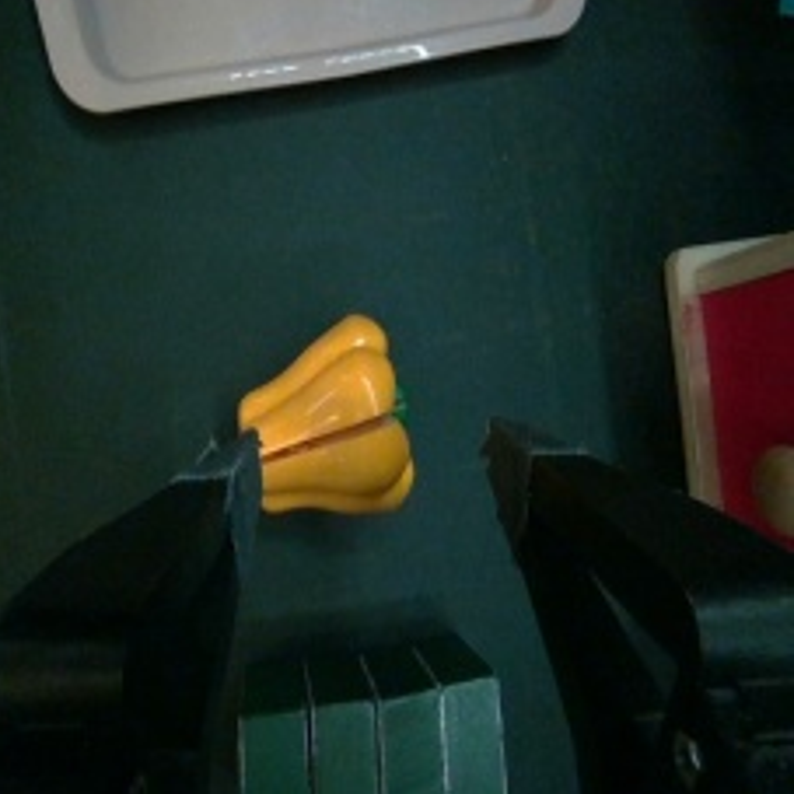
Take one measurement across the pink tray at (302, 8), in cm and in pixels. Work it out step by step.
Real size ≈ 22.9 cm
Edge pixels: (40, 24), (575, 24)
Apparent size = 575 − 40 = 535 px
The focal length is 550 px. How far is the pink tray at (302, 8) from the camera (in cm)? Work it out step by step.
Distance = focal length × real size ÷ apparent size = 550 × 22.9 ÷ 535 = 23.5 cm
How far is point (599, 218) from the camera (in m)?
0.252
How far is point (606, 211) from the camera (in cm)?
25.3
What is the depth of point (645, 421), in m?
0.250
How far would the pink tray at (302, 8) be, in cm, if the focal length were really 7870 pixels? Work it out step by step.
Distance = focal length × real size ÷ apparent size = 7870 × 22.9 ÷ 535 = 336.9 cm
